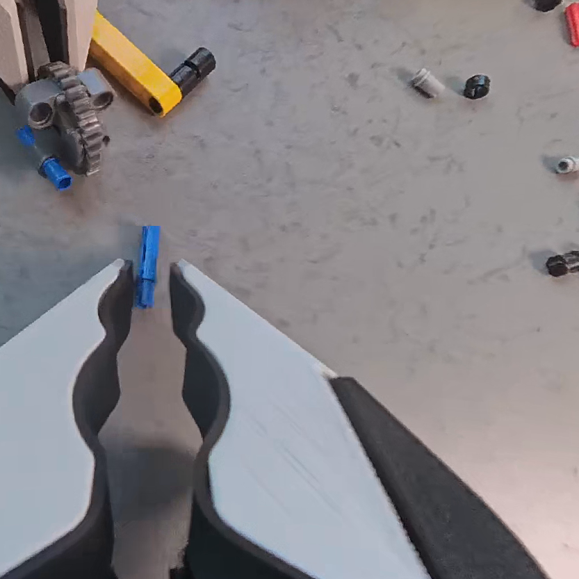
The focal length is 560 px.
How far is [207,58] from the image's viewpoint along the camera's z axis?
6.70 inches

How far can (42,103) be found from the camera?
128mm

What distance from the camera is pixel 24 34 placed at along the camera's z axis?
0.410 feet

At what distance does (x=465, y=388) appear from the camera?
18.6 centimetres

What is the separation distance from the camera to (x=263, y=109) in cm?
18.4

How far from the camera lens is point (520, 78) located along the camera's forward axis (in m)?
0.229

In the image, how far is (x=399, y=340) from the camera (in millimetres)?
181

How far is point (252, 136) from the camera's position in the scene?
180 mm
